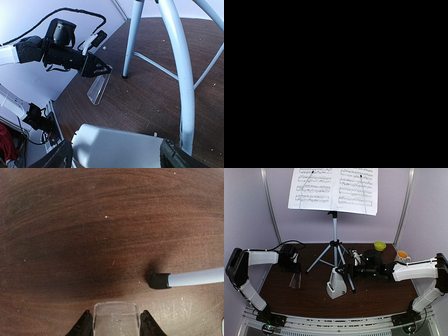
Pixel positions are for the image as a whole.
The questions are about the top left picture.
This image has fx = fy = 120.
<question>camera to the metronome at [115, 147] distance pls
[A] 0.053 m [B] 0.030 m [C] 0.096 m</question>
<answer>[C] 0.096 m</answer>
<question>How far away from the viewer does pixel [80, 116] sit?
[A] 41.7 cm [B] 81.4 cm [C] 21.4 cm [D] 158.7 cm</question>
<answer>[A] 41.7 cm</answer>
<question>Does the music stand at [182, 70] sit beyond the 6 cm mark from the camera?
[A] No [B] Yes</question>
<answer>[B] Yes</answer>
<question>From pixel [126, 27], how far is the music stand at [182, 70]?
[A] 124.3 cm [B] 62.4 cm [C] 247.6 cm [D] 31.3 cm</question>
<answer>[B] 62.4 cm</answer>
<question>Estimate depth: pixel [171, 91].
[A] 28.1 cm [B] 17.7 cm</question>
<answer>[A] 28.1 cm</answer>
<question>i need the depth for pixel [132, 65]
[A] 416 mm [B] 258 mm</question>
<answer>[A] 416 mm</answer>
